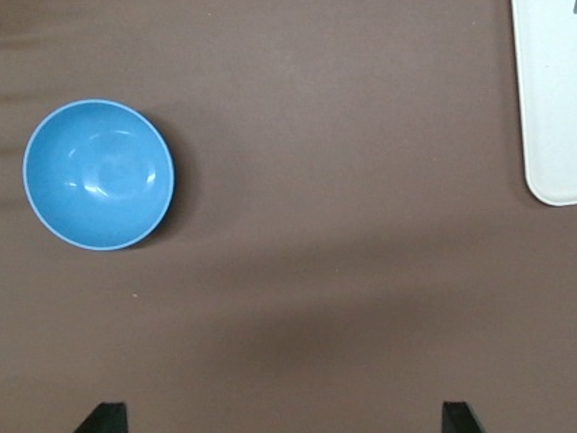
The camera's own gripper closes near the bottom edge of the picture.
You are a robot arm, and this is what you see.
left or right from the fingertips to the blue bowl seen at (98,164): left
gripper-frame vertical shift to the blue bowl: 8 cm up
